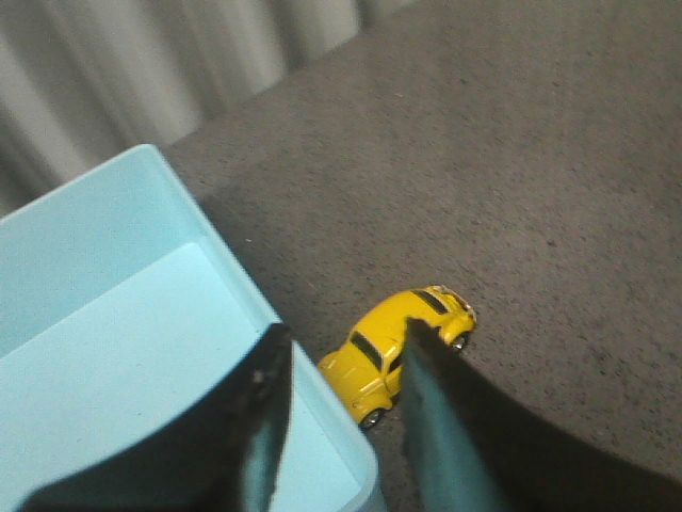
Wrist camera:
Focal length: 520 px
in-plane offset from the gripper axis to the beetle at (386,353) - Right by 3 cm and down by 9 cm
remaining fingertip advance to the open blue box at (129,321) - 26 cm
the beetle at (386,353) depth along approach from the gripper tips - 16 cm
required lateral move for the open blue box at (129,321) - Left
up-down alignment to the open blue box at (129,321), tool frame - Down by 13 cm
